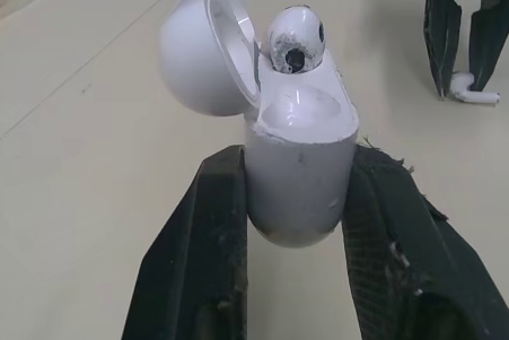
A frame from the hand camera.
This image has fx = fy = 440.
A lid slides in horizontally and hides the earbud at (x=295, y=37) only after hiding the lid. From which side of the image does it enter: left or right?

left

To carry something from the earbud at (x=295, y=37) over to the lid, which direction in the camera image does the arm travel, right or left?

left

